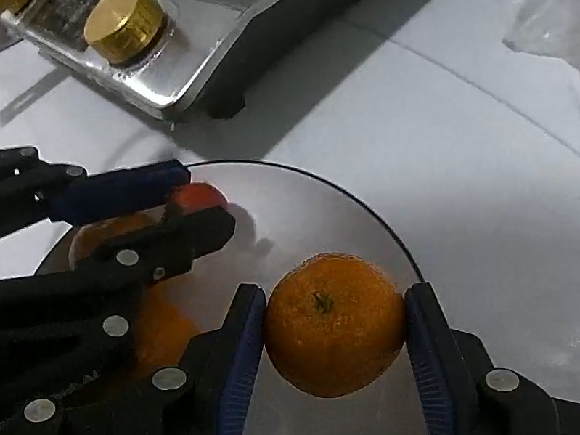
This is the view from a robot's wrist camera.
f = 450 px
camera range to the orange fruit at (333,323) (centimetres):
10.4
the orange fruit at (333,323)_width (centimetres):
3.8
